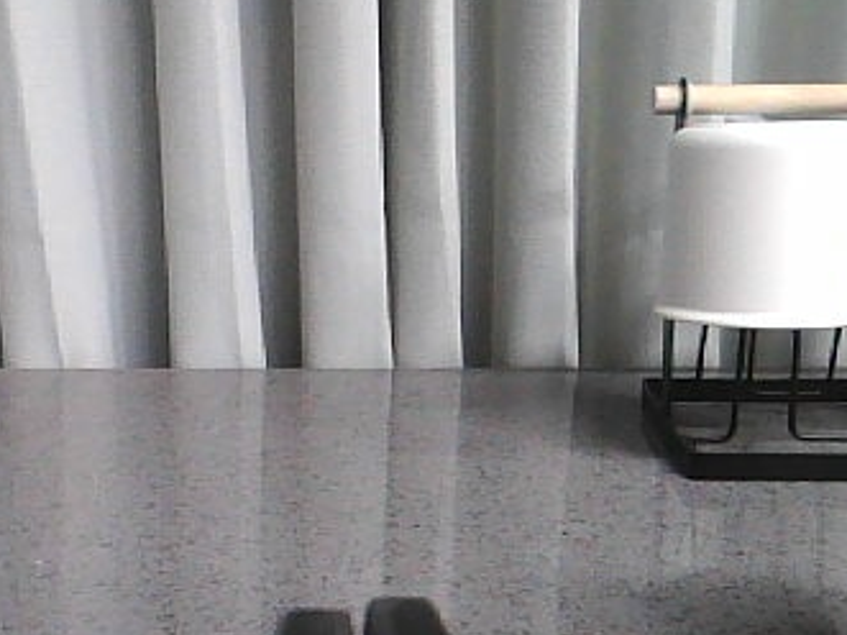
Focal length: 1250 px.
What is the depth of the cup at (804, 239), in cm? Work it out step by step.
True span ≈ 8.6 cm
Edge pixels: (804, 121), (804, 326)
Span in pixels = 326 - 121 = 205 px
Depth = focal length * true span / span in pixels = 1250 * 8.6 / 205 = 52.4 cm
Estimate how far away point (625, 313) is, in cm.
77.7
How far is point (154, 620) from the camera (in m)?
0.44
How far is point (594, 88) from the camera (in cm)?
74.6
